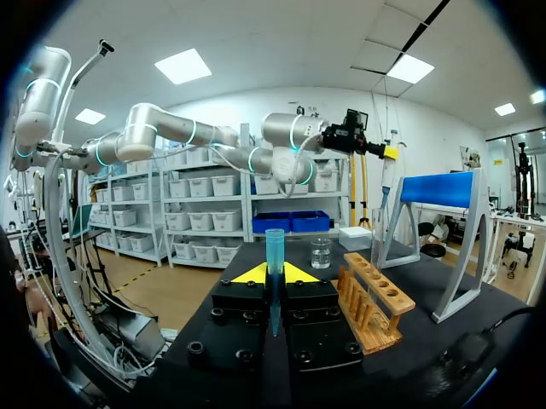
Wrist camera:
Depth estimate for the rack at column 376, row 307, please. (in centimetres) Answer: 26.0 centimetres or so.
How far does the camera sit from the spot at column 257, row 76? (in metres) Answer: Roughly 2.104 metres from the viewpoint.
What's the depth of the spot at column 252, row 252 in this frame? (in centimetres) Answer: The camera is 70.7 centimetres from the spot at column 252, row 252.
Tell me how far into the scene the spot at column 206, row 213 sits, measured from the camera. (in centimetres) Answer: Roughly 203.8 centimetres from the viewpoint.
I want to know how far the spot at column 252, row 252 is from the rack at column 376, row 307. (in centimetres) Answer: Estimated: 53.3 centimetres.
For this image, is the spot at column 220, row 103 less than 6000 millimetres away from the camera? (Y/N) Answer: Y.
